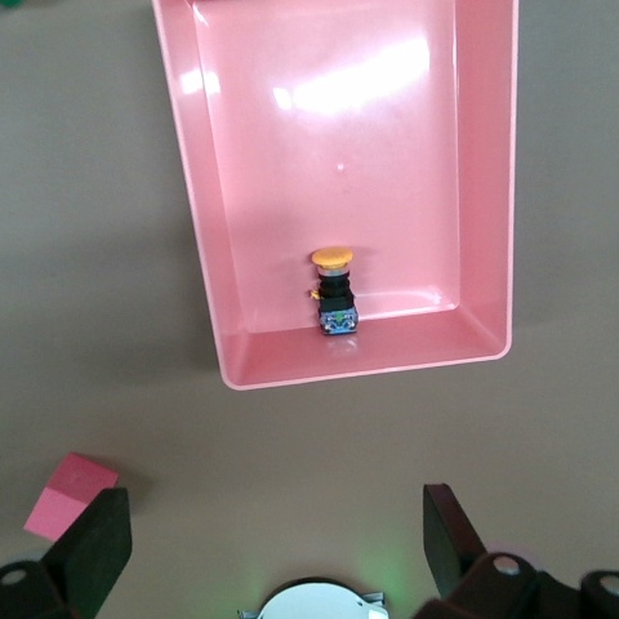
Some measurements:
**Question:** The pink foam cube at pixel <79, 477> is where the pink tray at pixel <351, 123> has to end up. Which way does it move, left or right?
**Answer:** left

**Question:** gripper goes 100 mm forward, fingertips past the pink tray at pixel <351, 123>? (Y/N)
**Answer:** N

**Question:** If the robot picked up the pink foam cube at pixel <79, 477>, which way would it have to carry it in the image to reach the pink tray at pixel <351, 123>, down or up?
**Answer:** up

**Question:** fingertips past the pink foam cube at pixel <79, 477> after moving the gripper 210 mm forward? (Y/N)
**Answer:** N

